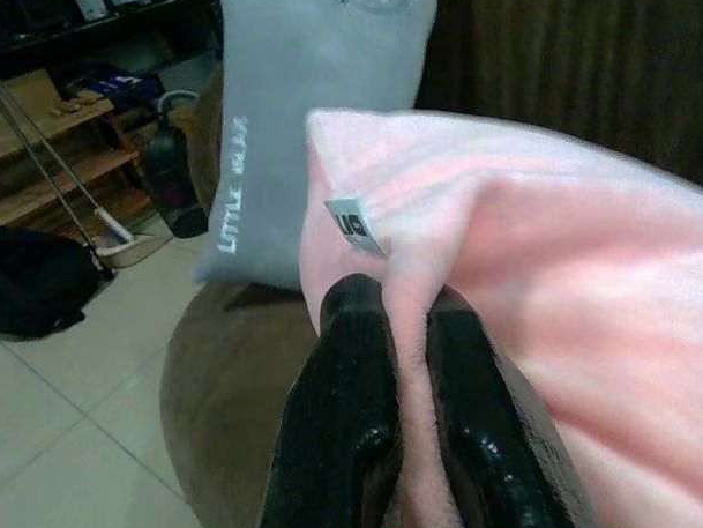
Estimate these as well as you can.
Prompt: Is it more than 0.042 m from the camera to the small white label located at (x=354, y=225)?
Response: Yes

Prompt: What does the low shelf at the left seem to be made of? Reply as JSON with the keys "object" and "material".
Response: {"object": "low shelf", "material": "wood"}

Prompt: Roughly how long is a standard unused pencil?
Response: About 19 centimetres

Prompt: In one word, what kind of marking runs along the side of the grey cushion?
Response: Lettering

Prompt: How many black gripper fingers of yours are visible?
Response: Two fingers

